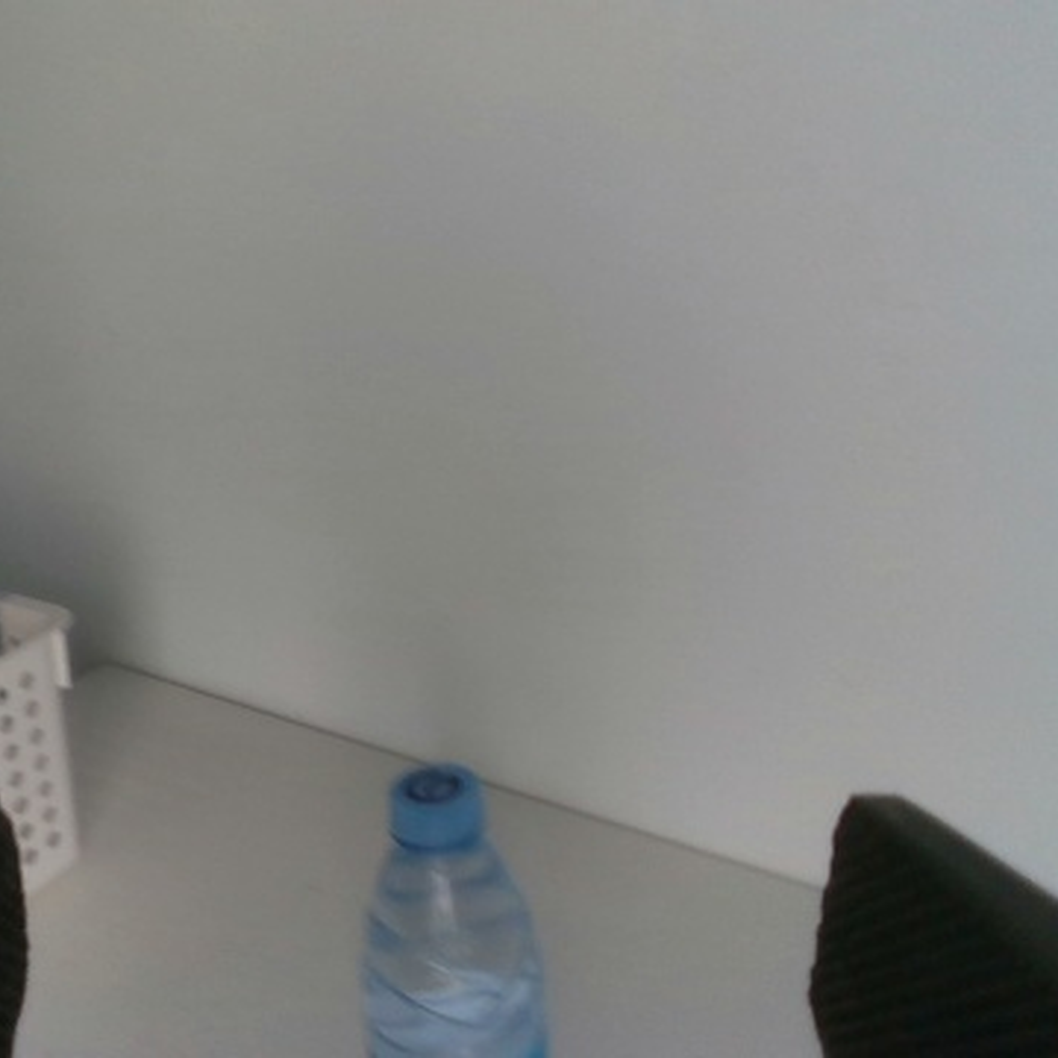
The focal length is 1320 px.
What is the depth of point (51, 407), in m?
0.801
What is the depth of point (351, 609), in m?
0.723
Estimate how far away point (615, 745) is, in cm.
65.2
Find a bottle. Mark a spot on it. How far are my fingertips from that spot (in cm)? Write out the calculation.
Where the fingertips would meet: at (418, 894), depth: about 11.9 cm
Bottle: at (451, 959), depth: about 43.0 cm
Ahead = object depth - fingertip depth = 43.0 - 11.9 = 31.1 cm
Right of the fingertips: about 3.0 cm
Down from the fingertips: about 10.5 cm
Straight-line distance = sqrt(ahead^2 + right^2 + down^2) = sqrt(31.1^2 + 3.0^2 + 10.5^2) = 33.0 cm
